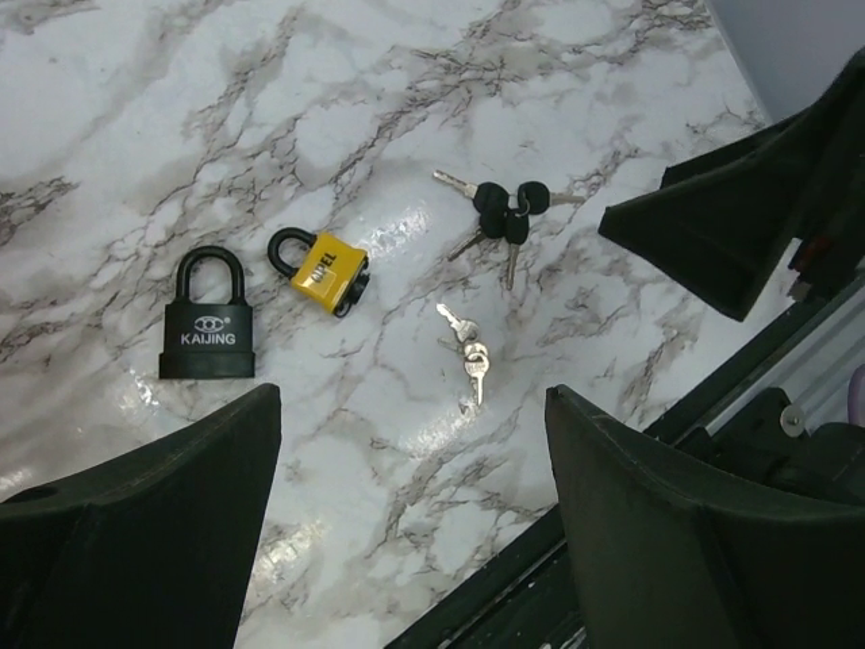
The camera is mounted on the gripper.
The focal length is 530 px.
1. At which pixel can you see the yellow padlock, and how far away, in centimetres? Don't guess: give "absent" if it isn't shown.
[329, 269], 35.4 centimetres
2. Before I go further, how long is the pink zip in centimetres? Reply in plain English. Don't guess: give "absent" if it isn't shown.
absent
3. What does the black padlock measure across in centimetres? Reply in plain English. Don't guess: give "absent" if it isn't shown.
The breadth of the black padlock is about 5.2 centimetres.
